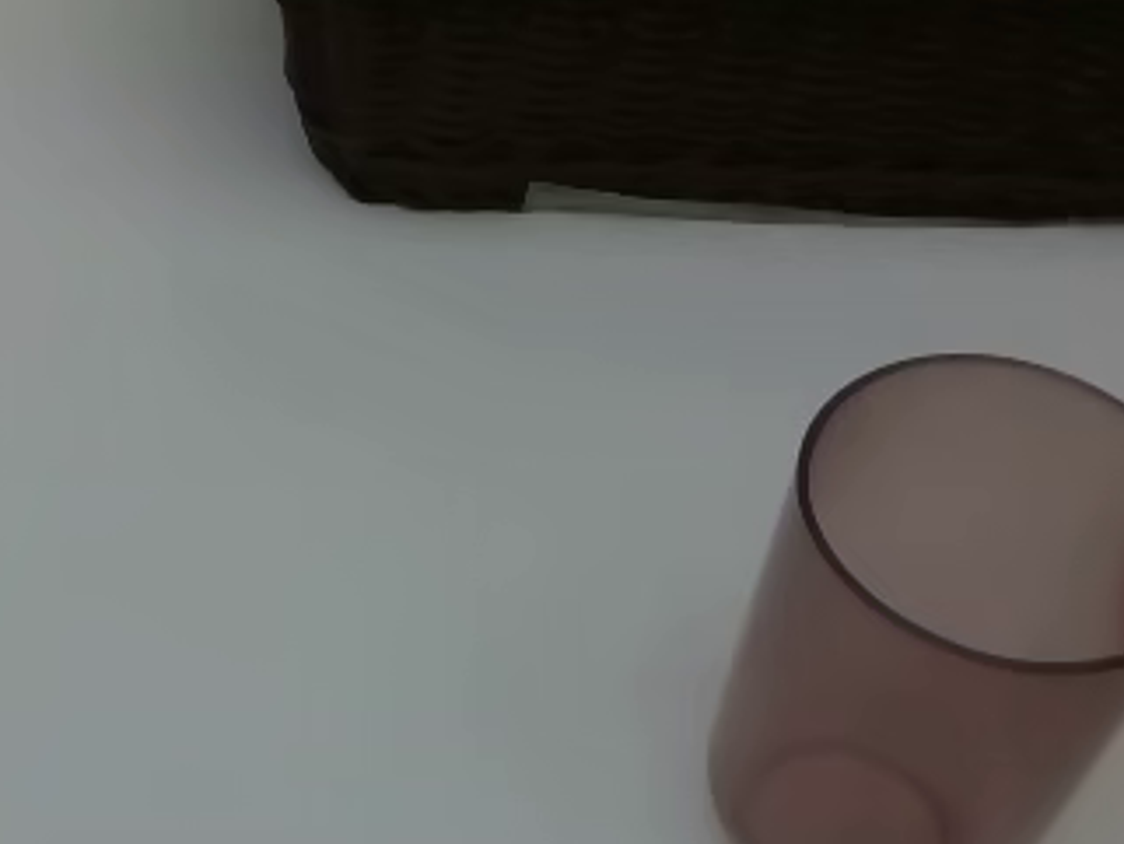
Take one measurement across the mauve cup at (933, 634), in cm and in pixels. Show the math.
Physical span ≈ 6.7 cm
Endpoints: (782, 524), (1093, 751)
Apparent span = √((1093 - 782)² + (751 - 524)²) = 385 px
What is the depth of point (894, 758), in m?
0.384
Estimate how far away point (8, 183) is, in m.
0.566
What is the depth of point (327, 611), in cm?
48.2
